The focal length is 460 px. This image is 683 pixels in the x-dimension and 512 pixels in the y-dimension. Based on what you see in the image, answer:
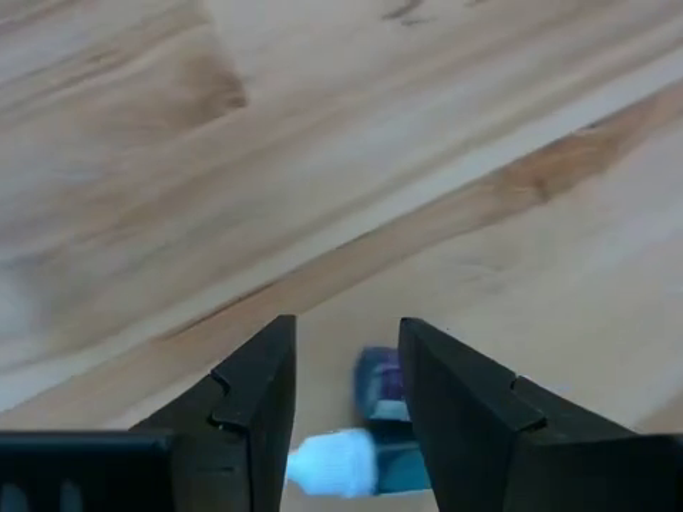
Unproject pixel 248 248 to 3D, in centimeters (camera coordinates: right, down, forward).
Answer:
(-2.5, -0.2, 12.2)

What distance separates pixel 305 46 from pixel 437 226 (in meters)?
0.06

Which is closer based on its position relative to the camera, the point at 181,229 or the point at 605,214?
the point at 181,229

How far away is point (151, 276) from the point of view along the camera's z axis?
11.6 centimetres

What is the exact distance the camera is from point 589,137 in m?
0.14

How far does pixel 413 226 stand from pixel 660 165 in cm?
8.6

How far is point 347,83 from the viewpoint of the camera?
0.12 m

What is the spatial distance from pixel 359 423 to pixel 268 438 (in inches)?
2.93

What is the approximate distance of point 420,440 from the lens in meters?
0.09

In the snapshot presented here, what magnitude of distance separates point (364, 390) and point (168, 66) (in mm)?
98

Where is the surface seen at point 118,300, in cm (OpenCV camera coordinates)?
(-5.7, 1.2, 11.5)

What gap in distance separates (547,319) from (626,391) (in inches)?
1.75

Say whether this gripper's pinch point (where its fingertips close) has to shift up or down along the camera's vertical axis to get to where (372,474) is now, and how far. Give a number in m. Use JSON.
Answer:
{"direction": "down", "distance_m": 0.038}

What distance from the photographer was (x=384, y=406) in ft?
0.41

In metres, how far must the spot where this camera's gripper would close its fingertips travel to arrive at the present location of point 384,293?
0.03

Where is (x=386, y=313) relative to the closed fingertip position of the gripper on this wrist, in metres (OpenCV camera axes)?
(0.010, -0.003, 0.026)

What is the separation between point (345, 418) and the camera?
13.7 cm

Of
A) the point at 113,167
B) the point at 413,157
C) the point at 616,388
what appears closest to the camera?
the point at 113,167

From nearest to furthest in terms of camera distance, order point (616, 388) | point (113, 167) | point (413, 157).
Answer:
point (113, 167), point (413, 157), point (616, 388)

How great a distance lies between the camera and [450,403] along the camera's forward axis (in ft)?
0.26

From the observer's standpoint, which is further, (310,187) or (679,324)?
(679,324)

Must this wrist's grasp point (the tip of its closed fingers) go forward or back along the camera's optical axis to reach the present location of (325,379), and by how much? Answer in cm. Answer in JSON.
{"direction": "forward", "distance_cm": 2.4}

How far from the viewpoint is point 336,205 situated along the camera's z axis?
12.7 centimetres

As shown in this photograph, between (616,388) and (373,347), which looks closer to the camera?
(373,347)

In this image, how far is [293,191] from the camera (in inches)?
4.85

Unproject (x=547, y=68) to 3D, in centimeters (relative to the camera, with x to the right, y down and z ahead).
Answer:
(5.9, -5.4, 13.7)

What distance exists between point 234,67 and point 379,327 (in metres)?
0.08
